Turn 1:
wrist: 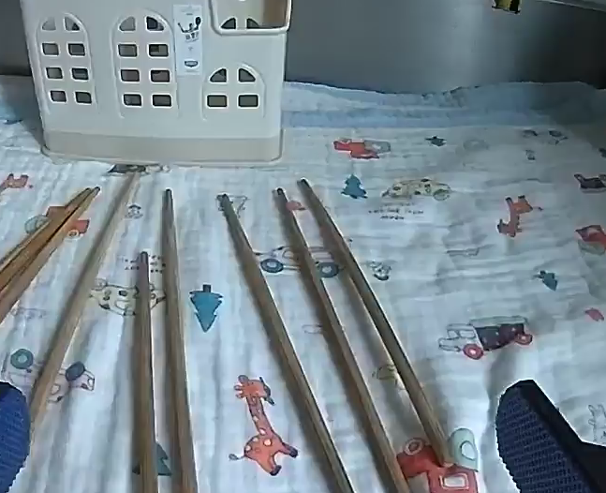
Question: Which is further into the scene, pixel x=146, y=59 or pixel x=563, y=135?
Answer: pixel x=563, y=135

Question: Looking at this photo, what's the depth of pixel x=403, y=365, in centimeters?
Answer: around 27.5 centimeters

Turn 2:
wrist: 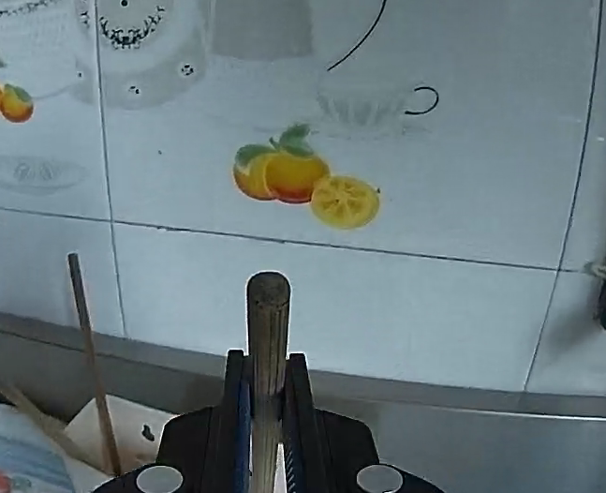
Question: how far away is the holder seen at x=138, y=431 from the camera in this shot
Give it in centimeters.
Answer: around 36.1 centimeters

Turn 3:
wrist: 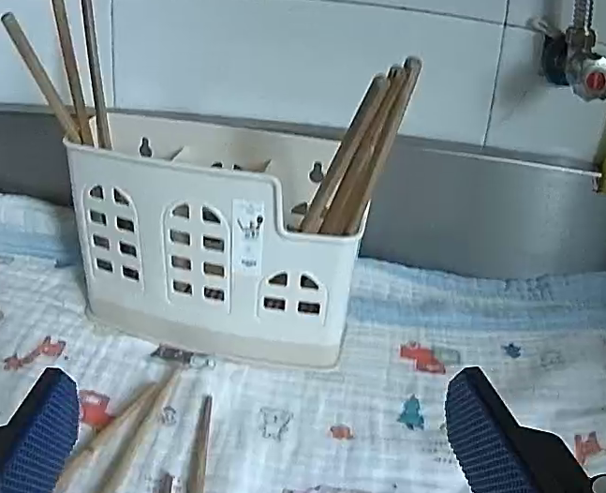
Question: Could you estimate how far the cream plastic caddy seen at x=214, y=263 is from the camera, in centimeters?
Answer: around 35.4 centimeters

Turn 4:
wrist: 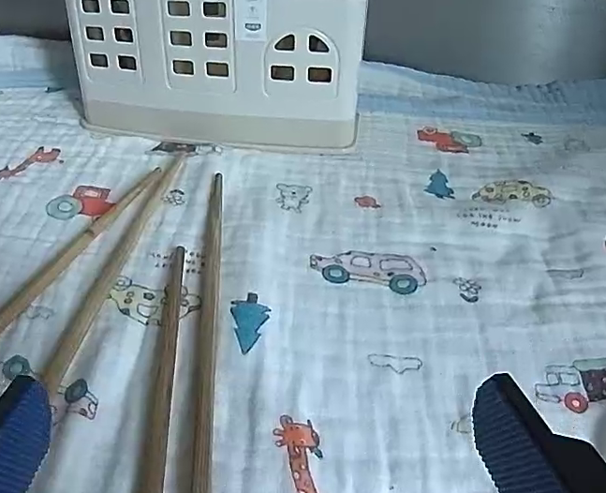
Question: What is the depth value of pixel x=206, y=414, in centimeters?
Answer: around 20.5 centimeters

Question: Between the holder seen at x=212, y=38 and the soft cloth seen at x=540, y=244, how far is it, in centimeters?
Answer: around 22.0 centimeters

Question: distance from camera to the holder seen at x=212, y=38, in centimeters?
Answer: around 32.0 centimeters

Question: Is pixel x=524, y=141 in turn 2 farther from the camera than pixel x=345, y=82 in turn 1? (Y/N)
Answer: N

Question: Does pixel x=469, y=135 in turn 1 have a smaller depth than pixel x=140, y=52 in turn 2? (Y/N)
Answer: N

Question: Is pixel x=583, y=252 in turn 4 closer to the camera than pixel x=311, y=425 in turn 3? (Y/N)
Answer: Y

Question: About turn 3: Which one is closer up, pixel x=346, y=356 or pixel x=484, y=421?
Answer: pixel x=484, y=421

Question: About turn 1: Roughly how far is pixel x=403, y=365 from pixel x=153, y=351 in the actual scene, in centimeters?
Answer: around 12.4 centimeters

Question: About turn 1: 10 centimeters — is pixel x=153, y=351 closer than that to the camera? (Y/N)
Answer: N

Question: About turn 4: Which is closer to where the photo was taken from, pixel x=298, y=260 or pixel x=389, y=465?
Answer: pixel x=389, y=465

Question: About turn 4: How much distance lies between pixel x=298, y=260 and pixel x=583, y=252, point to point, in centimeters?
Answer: around 15.8 centimeters

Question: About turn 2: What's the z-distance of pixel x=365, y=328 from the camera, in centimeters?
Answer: around 42.2 centimeters

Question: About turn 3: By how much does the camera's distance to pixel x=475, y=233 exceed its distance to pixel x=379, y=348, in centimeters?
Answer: around 7.7 centimeters

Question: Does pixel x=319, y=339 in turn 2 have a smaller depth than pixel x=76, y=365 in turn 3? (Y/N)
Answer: N

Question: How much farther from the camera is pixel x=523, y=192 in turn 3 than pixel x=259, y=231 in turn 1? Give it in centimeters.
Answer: 10.3 centimeters

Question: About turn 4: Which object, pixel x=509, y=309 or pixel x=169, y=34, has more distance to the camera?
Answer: pixel x=169, y=34

